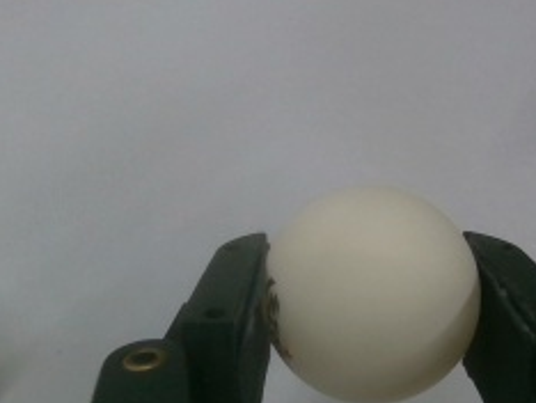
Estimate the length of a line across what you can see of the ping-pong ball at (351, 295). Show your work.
True size ≈ 3.1 cm
Endpoints: (271, 295), (477, 295)
Size in pixels = 477 − 271 = 206 px
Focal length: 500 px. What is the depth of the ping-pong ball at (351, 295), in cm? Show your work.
Distance from the camera = focal length × true size ÷ size in pixels = 500 × 3.1 ÷ 206 = 7.5 cm
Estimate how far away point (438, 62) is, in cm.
27.3
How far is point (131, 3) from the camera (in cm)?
25.9
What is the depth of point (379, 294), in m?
0.070
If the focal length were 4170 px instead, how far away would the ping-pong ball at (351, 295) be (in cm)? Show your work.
Distance from the camera = focal length × true size ÷ size in pixels = 4170 × 3.1 ÷ 206 = 62.8 cm
